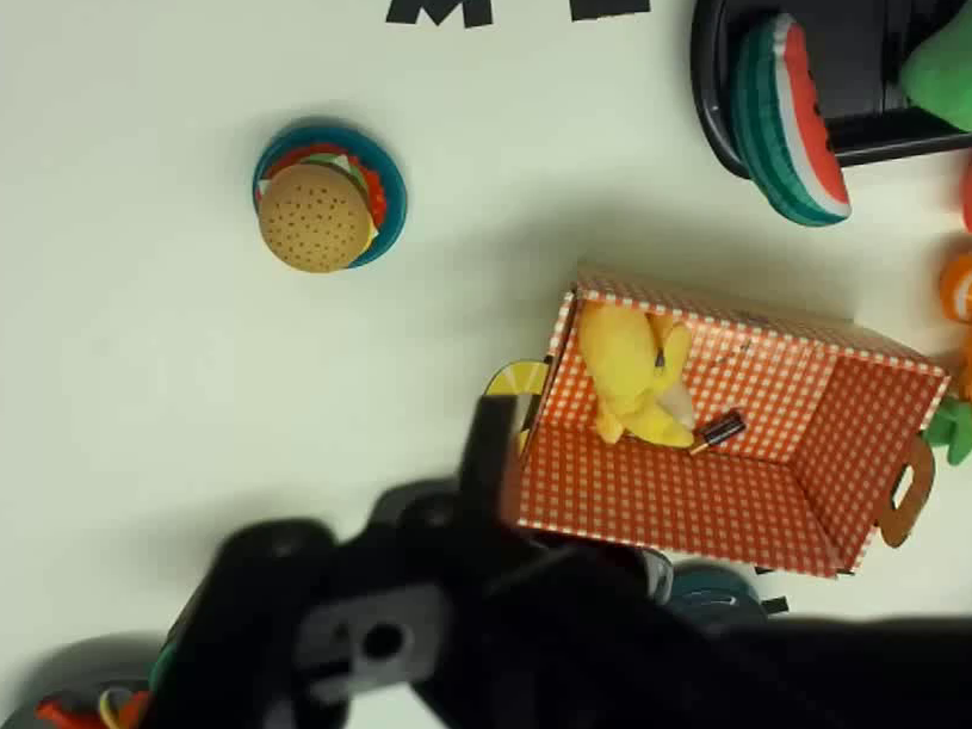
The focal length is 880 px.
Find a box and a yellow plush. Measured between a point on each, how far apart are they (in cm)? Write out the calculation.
Box: at (771, 501), depth: about 67.7 cm
Yellow plush: at (632, 343), depth: about 58.8 cm
Gap in the image plane: about 16.9 cm
Depth gap = 67.7 - 58.8 = 8.9 cm
Total distance = sqrt(gap in the image plane^2 + depth gap^2) = sqrt(16.9^2 + 8.9^2) = 19.1 cm
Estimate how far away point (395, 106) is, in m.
0.56
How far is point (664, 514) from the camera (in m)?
0.64
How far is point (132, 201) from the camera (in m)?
0.57
